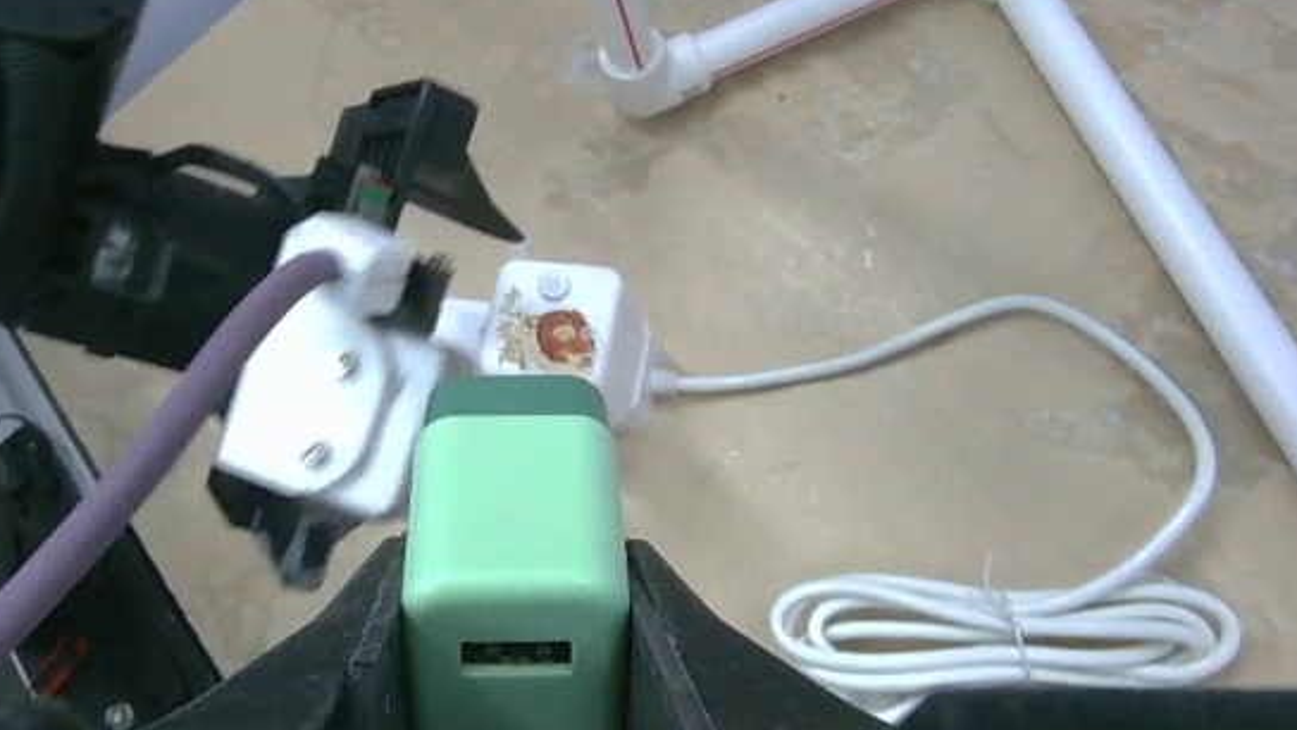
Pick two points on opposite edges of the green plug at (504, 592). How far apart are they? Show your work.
True size ≈ 2.4 cm
Edge pixels: (404, 592), (628, 592)
Size in the image = 628 - 404 = 224 px
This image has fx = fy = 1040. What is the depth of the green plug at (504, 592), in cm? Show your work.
Distance = focal length * true size / size in the image = 1040 * 2.4 / 224 = 11.1 cm
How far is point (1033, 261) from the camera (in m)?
0.480
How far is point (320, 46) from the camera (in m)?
0.650
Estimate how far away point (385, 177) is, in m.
0.278
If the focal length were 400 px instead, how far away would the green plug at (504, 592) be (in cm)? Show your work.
Distance = focal length * true size / size in the image = 400 * 2.4 / 224 = 4.3 cm
